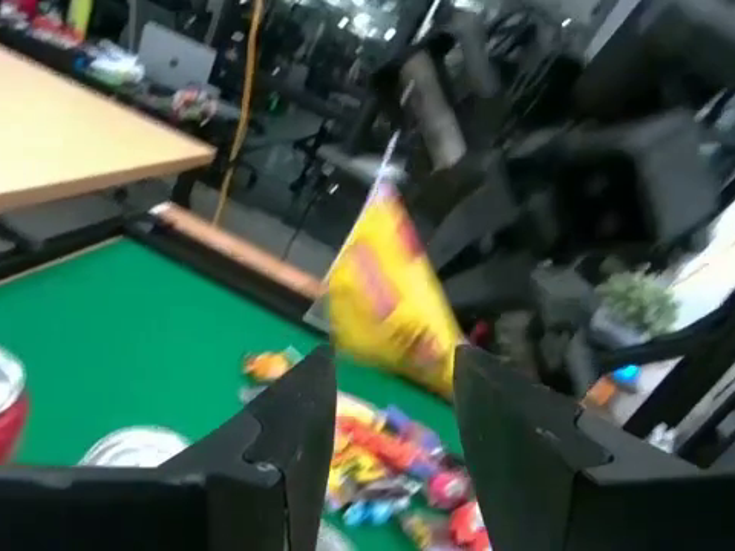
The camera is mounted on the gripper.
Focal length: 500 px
farther from viewpoint the packet seen at (394,291) vs pixel (672,290):
Pixel (672,290)
pixel (314,106)-pixel (400,392) closer to camera:
Pixel (400,392)
dist pixel (314,106) to the packet seen at (394,291):
136.1 inches
camera depth of pixel (5,256):
18.8 inches
pixel (184,48) depth estimate:
80.6 inches
distance from camera to pixel (688,414):
23.8 inches
